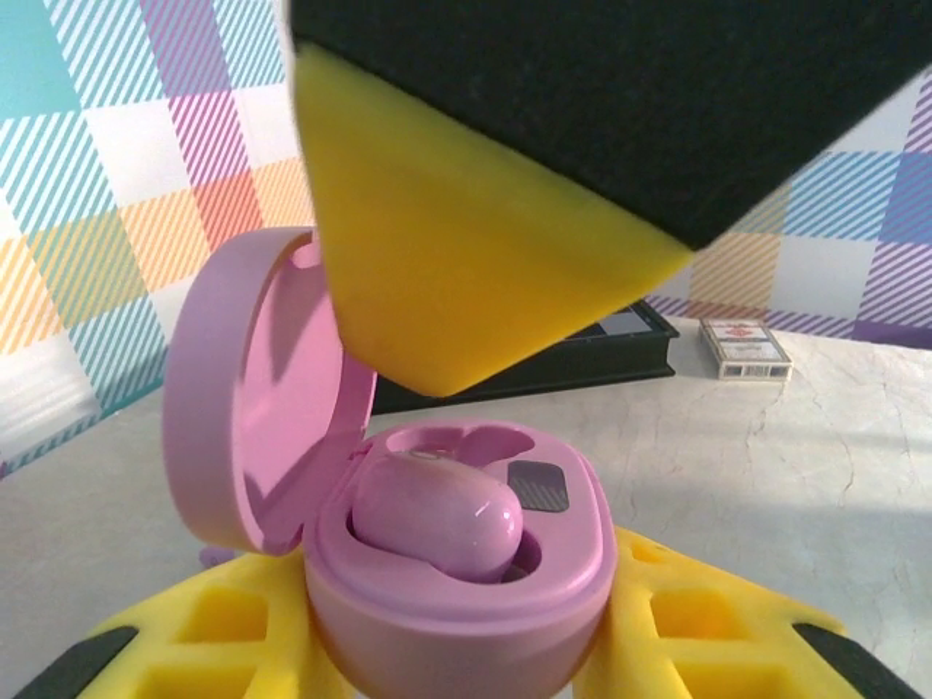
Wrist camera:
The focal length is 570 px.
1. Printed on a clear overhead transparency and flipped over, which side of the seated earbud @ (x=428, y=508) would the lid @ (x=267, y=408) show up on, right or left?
right
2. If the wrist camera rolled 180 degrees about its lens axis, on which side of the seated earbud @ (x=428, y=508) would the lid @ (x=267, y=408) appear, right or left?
right
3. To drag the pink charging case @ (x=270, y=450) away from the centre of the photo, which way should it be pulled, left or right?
left
